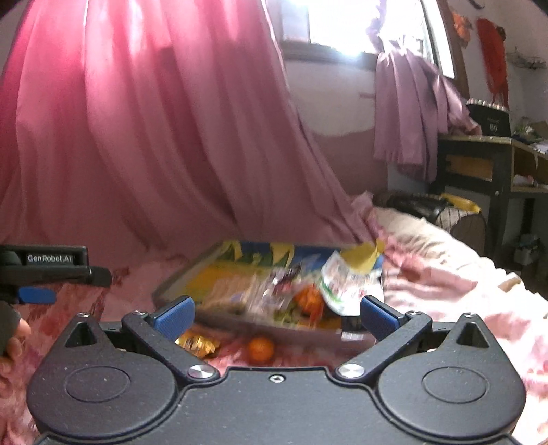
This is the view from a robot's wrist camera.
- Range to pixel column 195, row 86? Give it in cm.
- Roughly 54.7 centimetres.
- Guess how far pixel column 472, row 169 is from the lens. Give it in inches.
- The camera is 25.9 inches from pixel column 472, row 169.
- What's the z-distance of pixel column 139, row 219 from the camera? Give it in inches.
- I'd say 25.0 inches.
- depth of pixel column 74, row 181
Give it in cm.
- 55.5 centimetres from the camera.
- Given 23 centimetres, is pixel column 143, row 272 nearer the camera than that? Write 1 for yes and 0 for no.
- 0
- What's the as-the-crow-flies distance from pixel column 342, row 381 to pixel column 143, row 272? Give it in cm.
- Close to 57.3 centimetres.
